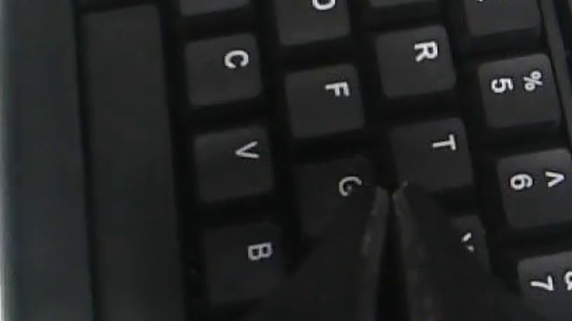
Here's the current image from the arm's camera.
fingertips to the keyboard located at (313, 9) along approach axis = 3 cm
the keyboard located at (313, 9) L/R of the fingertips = left
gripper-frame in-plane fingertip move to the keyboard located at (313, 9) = left by 1 cm, then up by 4 cm
